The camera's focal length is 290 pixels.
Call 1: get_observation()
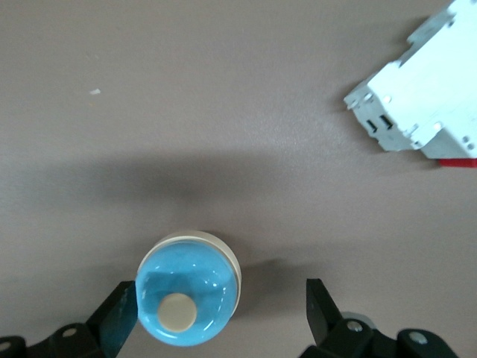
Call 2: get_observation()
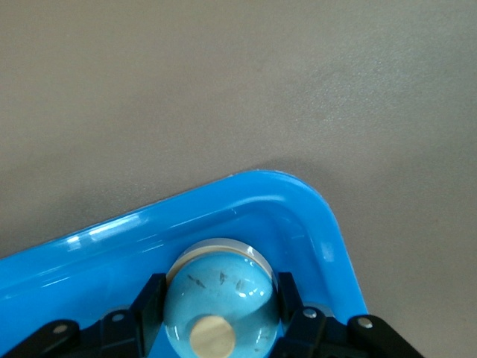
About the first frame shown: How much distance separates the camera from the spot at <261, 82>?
174 mm

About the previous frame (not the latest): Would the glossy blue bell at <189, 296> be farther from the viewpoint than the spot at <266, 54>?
no

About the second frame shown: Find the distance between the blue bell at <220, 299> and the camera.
128 mm

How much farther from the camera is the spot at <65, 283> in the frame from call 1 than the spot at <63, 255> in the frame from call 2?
45 mm

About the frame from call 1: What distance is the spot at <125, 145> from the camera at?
177 mm

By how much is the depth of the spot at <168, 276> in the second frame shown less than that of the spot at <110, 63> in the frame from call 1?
25 mm

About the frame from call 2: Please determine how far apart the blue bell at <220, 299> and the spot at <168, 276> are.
35 mm

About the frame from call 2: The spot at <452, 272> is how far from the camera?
165 mm

